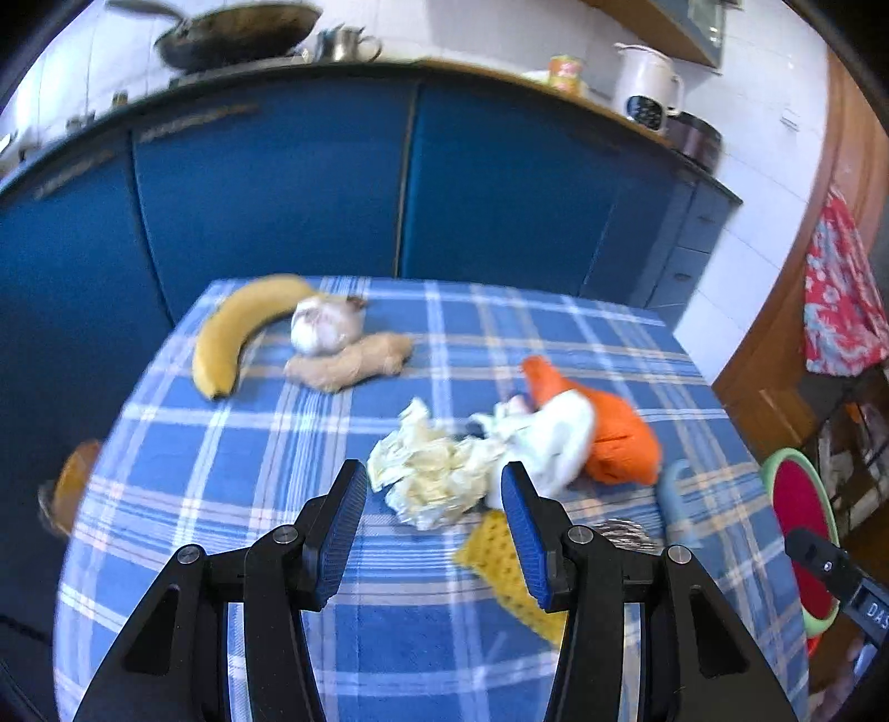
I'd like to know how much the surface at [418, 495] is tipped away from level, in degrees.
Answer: about 32 deg
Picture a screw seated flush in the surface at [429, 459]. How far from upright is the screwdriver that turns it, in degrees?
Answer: about 6 deg
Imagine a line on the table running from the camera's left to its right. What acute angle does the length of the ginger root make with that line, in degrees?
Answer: about 25 deg
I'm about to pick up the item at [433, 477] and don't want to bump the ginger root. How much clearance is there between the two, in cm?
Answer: about 5.2 cm
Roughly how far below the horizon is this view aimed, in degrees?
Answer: about 42 deg
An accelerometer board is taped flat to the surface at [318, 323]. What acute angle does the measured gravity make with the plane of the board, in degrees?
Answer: about 61 deg
